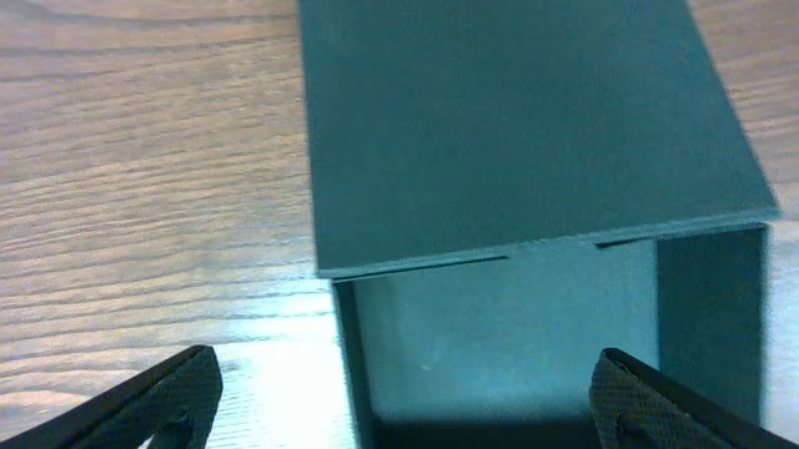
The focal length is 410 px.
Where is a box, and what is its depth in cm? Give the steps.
Position in the image: (544, 205)
Opposite edges: (314, 224), (765, 220)
Size in the image = sqrt((765 - 314)**2 + (224 - 220)**2) = 451 px
Physical size ~ 19.2 cm
Distance from the camera = focal length * physical size / size in the image = 410 * 19.2 / 451 = 17.5 cm
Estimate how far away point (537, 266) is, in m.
0.257
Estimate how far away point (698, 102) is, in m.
0.186
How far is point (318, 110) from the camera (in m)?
0.191
